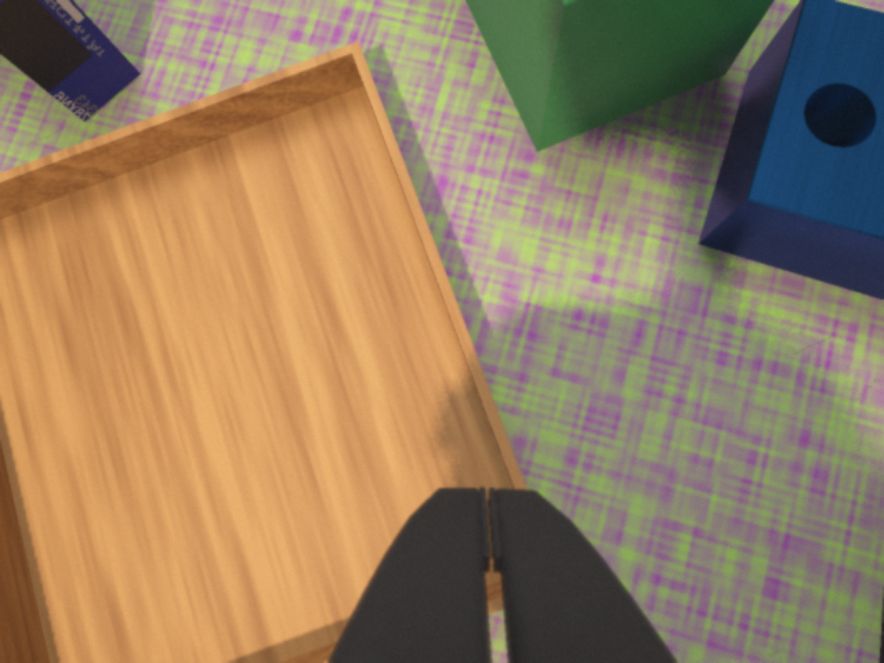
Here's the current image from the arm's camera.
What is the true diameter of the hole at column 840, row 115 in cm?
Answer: 1.9
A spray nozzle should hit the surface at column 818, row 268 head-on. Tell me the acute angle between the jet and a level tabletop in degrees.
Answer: 0
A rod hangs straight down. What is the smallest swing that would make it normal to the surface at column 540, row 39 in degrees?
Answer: 90
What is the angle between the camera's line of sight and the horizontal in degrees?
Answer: 79
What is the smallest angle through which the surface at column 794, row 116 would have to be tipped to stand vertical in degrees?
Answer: 90
